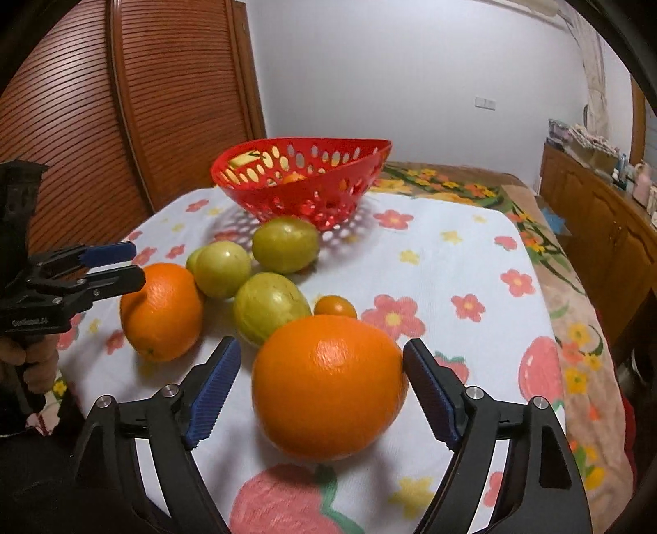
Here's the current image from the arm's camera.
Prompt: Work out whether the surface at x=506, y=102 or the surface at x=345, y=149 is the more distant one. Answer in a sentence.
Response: The surface at x=506, y=102 is further.

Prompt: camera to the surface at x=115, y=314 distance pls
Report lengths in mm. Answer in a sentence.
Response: It's roughly 242 millimeters from the lens.

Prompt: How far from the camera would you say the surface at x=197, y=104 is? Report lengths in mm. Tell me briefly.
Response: Roughly 835 millimeters.

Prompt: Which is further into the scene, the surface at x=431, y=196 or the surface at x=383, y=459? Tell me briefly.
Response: Farther: the surface at x=431, y=196

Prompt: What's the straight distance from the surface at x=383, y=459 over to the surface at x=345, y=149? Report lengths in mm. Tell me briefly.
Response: About 408 millimeters, straight-line.

